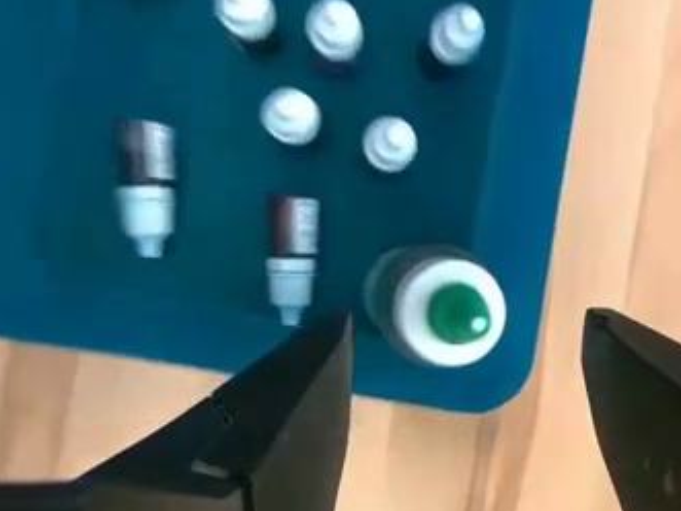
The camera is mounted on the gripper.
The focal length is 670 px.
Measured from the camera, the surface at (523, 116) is 24.8 cm away.
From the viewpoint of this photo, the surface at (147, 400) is 26.2 cm away.
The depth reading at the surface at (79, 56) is 25.7 cm.
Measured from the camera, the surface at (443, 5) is 26.1 cm away.
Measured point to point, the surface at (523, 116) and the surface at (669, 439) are 19.1 cm apart.
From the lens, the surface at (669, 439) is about 7.5 cm away.
